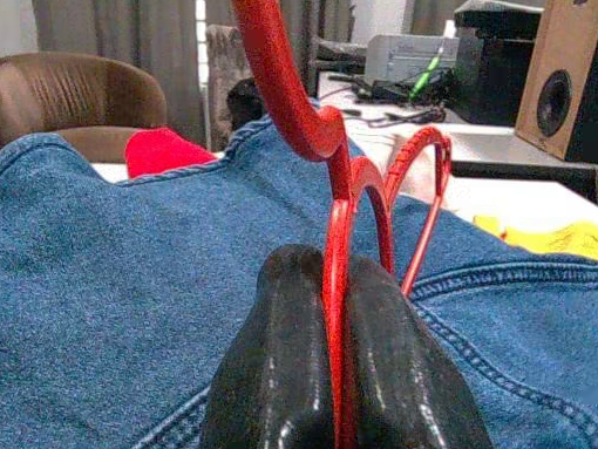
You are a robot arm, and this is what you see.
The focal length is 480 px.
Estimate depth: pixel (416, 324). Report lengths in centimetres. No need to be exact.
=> approximately 7 cm
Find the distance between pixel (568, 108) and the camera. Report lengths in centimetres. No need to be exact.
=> approximately 78 cm
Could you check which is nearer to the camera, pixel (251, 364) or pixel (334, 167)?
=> pixel (251, 364)
